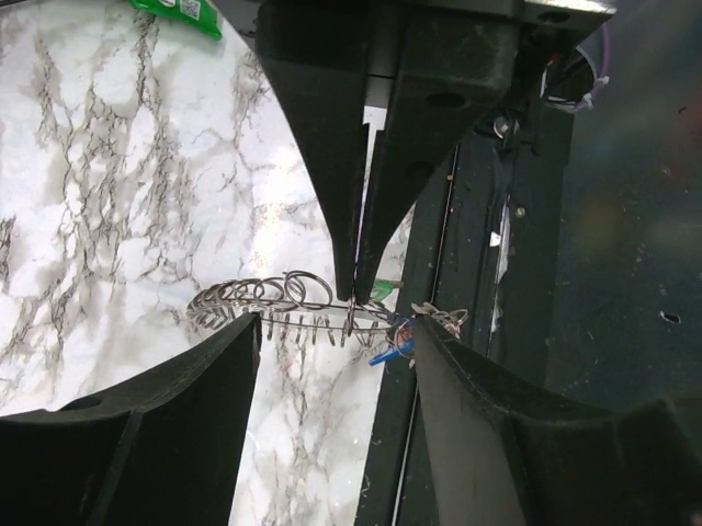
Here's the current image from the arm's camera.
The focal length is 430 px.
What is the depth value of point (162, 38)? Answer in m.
Close to 0.459 m.
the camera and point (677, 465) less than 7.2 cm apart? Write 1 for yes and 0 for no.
1
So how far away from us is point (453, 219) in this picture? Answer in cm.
Estimated at 45.7 cm.
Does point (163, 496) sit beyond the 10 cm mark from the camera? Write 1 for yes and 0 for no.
0
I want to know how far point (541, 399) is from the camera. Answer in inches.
3.0 in.
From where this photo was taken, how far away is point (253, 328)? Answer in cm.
Maybe 13.8 cm.
